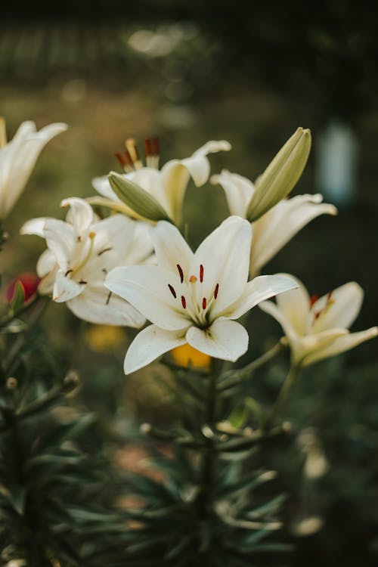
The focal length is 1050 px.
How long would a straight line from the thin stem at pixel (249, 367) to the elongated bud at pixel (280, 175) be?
16.6 cm
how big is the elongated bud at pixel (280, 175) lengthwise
8.4 cm
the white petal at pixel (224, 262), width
4.2 cm
